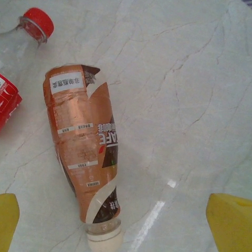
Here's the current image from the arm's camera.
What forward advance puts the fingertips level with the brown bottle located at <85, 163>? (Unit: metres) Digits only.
0.07

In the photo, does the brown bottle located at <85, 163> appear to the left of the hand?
yep

